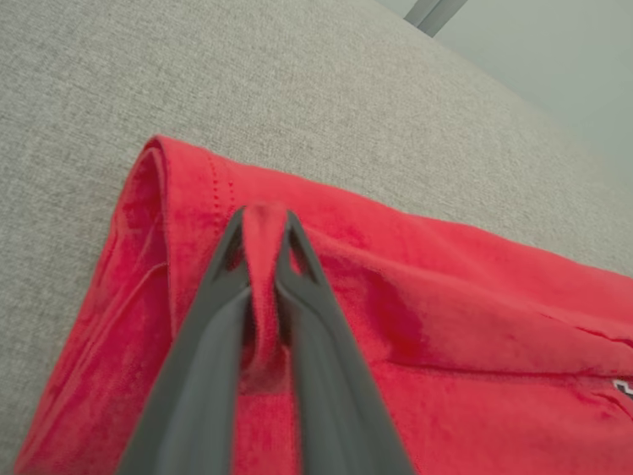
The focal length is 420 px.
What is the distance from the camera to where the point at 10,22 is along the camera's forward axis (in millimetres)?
123

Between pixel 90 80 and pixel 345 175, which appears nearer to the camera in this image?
pixel 90 80

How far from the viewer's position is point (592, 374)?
199mm

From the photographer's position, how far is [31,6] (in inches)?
5.16

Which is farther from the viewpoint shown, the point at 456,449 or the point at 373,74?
the point at 373,74

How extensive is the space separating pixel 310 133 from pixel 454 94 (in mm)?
163

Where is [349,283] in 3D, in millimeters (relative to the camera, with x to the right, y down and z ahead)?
(10, 14, 133)

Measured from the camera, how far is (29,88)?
117 millimetres

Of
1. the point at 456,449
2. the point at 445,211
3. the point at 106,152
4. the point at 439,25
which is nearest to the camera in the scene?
the point at 106,152

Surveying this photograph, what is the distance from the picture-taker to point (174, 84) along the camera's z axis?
0.500ft

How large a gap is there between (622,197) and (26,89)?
45.9 cm

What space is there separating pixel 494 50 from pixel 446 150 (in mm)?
578

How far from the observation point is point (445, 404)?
0.16 meters

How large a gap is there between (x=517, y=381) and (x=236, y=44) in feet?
0.62

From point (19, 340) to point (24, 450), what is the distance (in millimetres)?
25

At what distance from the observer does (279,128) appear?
174 millimetres

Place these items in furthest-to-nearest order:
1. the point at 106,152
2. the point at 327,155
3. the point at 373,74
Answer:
the point at 373,74, the point at 327,155, the point at 106,152

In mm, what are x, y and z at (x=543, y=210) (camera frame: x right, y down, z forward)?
(138, -18, 275)

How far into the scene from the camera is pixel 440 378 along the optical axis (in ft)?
0.53

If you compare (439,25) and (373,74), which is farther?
(439,25)

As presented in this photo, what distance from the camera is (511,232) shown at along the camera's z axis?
0.777 ft

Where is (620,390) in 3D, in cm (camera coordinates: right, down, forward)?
(14.1, 7.1, 21.8)

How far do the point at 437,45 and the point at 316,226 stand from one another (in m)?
0.30
